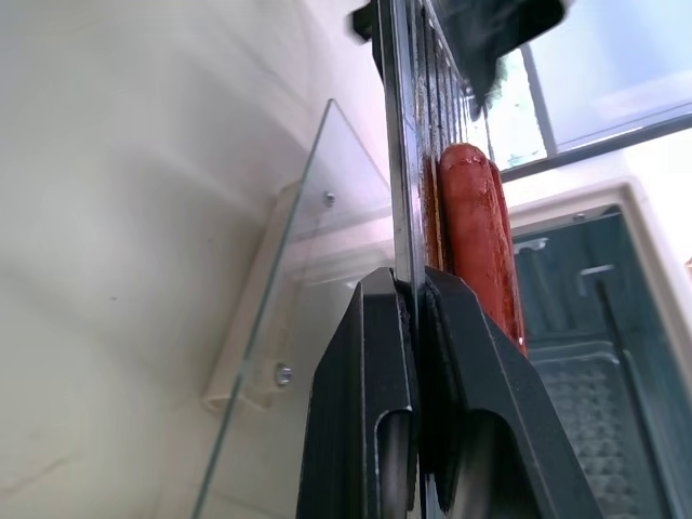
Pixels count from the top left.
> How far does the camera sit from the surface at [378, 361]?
63 mm.
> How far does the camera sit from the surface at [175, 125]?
205 mm.
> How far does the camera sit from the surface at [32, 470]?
120 mm.
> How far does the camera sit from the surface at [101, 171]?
162 mm.
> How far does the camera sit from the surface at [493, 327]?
68 mm.
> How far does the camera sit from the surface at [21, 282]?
128 mm.
